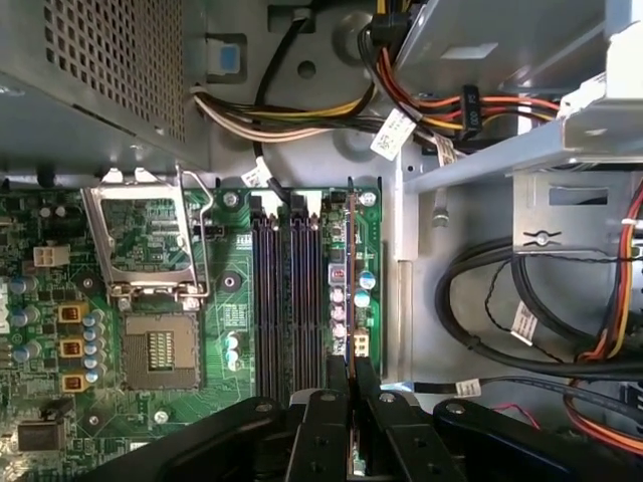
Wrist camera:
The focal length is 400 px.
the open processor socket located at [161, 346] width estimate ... 4.0 cm
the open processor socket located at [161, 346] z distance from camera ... 21.0 cm
